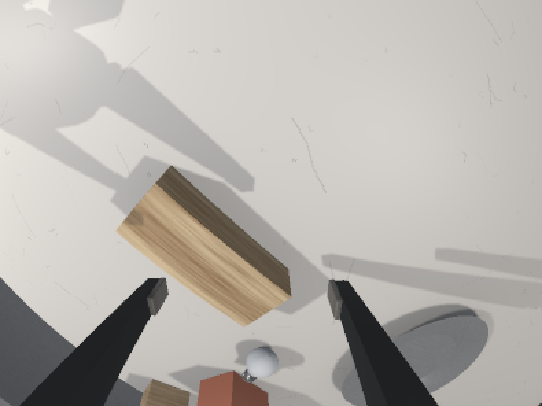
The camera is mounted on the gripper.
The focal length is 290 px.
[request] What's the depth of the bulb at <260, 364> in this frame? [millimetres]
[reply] 196
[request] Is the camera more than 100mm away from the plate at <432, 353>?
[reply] yes
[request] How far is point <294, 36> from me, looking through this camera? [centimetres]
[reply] 12.3
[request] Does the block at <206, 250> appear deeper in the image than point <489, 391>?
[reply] no
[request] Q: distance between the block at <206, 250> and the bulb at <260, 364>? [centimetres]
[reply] 11.2
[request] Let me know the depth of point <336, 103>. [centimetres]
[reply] 13.8
